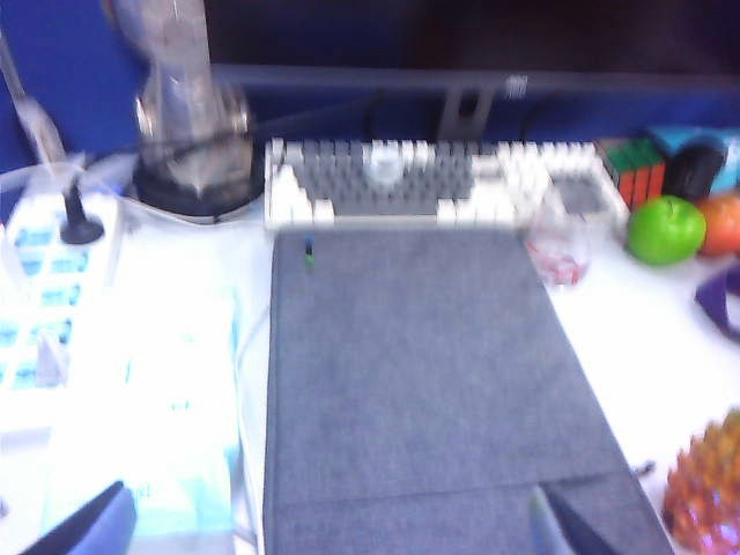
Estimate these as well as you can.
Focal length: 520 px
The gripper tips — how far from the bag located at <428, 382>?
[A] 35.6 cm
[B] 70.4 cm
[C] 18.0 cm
[A] 35.6 cm
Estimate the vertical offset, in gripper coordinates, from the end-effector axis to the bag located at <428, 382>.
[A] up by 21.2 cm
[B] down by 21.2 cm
[B] down by 21.2 cm
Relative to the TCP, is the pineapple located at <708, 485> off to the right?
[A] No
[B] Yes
[B] Yes
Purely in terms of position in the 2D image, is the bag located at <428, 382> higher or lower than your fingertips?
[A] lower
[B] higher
[B] higher
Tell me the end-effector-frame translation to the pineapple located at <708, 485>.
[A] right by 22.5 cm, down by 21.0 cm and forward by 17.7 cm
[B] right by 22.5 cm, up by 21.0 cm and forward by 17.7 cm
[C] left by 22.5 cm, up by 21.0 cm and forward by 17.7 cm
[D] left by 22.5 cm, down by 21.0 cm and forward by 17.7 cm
[A] right by 22.5 cm, down by 21.0 cm and forward by 17.7 cm
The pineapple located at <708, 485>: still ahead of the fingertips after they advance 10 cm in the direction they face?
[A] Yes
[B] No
[A] Yes
